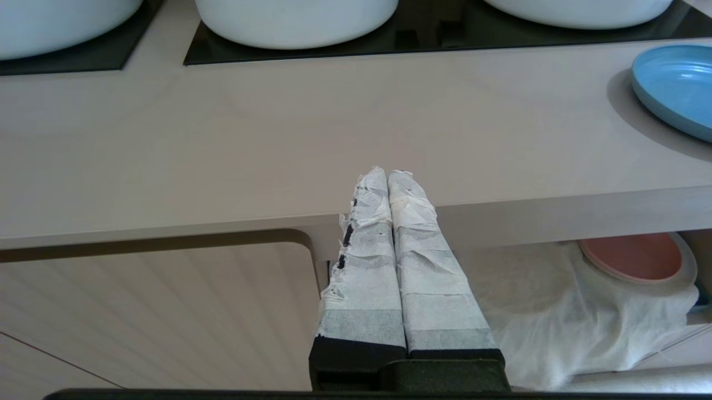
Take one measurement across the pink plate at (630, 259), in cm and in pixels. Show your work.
Actual size ≈ 18.2 cm
Edge pixels: (593, 263), (681, 256)
Size in pixels = √((681 - 593)² + (263 - 256)²) = 88 px
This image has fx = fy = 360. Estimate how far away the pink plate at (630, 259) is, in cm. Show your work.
Depth = focal length · actual size / size in pixels = 360 · 18.2 / 88 = 74.5 cm
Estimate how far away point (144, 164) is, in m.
0.38
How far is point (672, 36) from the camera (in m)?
0.54
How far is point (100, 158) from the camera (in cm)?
38.3
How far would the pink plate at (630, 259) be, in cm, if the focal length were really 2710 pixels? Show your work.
Depth = focal length · actual size / size in pixels = 2710 · 18.2 / 88 = 560.5 cm
